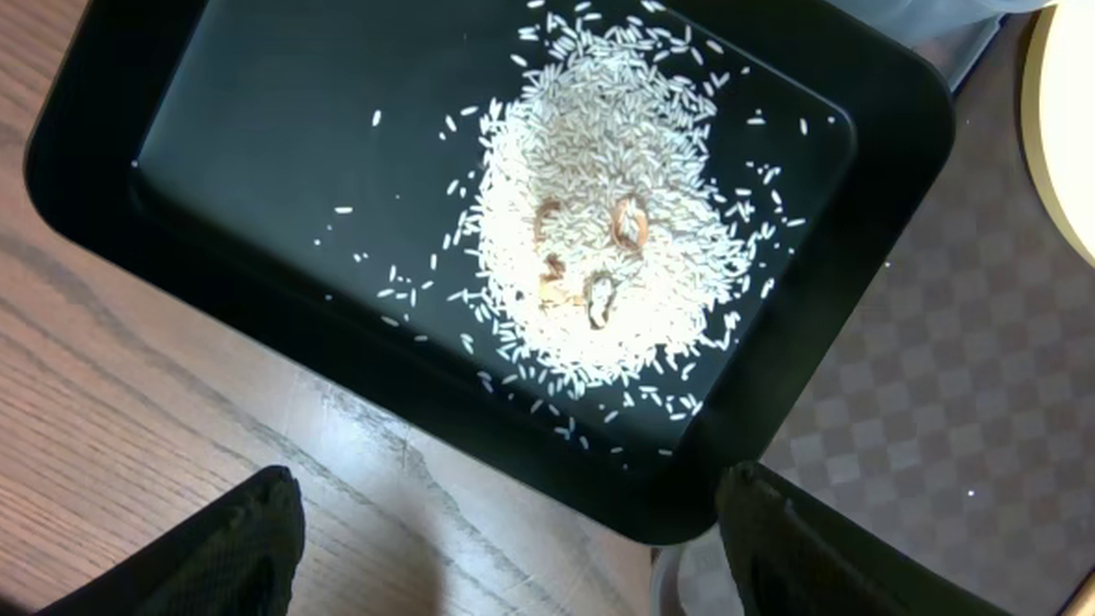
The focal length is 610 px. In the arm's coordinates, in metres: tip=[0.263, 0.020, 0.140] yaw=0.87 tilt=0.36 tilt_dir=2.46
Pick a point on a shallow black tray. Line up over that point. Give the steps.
Shallow black tray: pixel (193, 169)
Going straight down, the gripper lands at: (505, 329)
Gap right in the image ≈ -0.126 m
Gap up in the image ≈ 0.062 m
Image right, in the arm's axes = (cos(yaw), sin(yaw)) = (cos(0.87), sin(0.87)) = (0.645, 0.764)
Image up, in the arm's axes = (-sin(yaw), cos(yaw)) = (-0.764, 0.645)
Move = gap right × image right + gap up × image up = -0.126 × (0.645, 0.764) + 0.062 × (-0.764, 0.645) = (-0.129, -0.056) m
New position = tip + move = (0.263, 0.020) + (-0.129, -0.056) = (0.134, -0.036) m
Length of the move = √((-0.129)² + (-0.056)²) = 0.141 m
Already lined up (within 0.02 m)? 0.141 ≥ 0.02, so no
